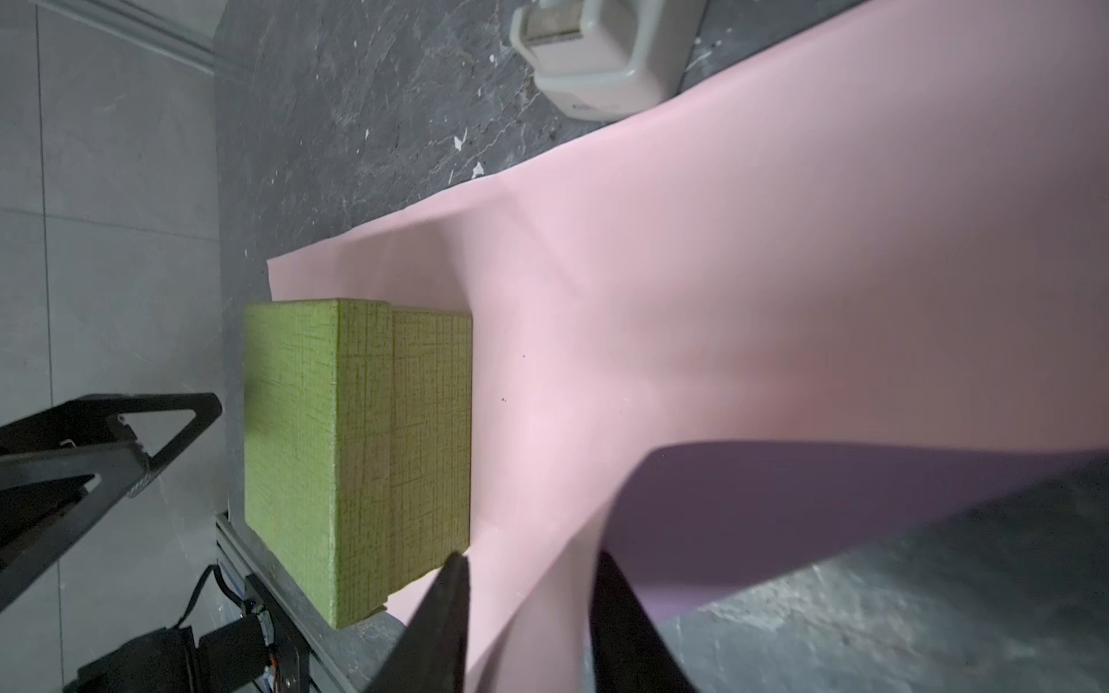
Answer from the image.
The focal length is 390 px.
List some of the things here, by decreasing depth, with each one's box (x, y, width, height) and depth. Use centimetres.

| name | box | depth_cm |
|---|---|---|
| green box | [244, 299, 228, 328] | 16.3 |
| white plastic device | [510, 0, 196, 121] | 12.3 |

